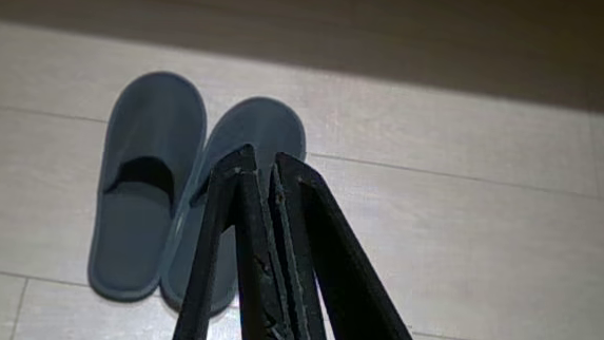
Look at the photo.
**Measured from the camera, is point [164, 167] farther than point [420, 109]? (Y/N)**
N

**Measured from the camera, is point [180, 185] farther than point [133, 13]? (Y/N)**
N

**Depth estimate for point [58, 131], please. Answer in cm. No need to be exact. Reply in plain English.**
I'd estimate 76cm.

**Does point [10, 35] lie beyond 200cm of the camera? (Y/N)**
N

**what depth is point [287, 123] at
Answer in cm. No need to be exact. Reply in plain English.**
The camera is 79cm from point [287, 123].

